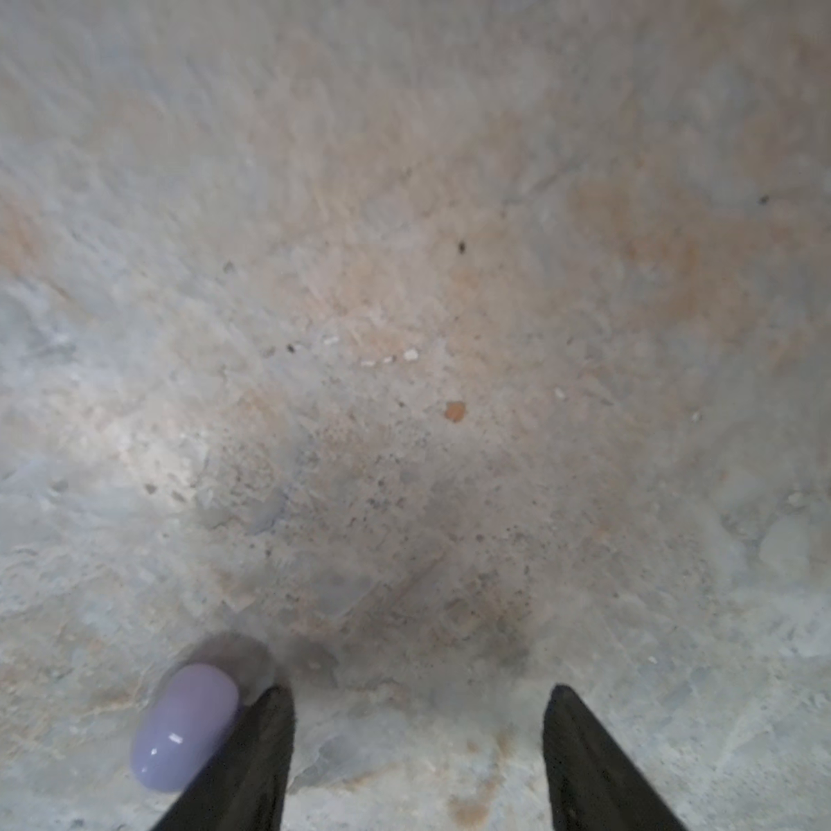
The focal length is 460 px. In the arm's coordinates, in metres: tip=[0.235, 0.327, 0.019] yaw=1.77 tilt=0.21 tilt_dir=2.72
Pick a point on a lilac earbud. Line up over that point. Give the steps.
Lilac earbud: at (181, 734)
Spot straight below the gripper: (400, 693)
Offset right in the image ≈ -0.040 m
Offset up in the image ≈ 0.007 m (measured in the arm's xy plane; from this camera angle, the point appears below the landing spot)
Image right, in the arm's axes = (cos(yaw), sin(yaw)) = (cos(1.77), sin(1.77)) = (-0.198, 0.980)
Image up, in the arm's axes = (-sin(yaw), cos(yaw)) = (-0.980, -0.198)
Move = offset right × image right + offset up × image up = -0.040 × (-0.198, 0.980) + 0.007 × (-0.980, -0.198) = (0.001, -0.041) m
New position = tip + move = (0.235, 0.327) + (0.001, -0.041) = (0.236, 0.286) m
Distance to move = √(0.001² + (-0.041)²) = 0.041 m
Lined up before moving (within 0.02 m)? 0.041 ≥ 0.02, so no
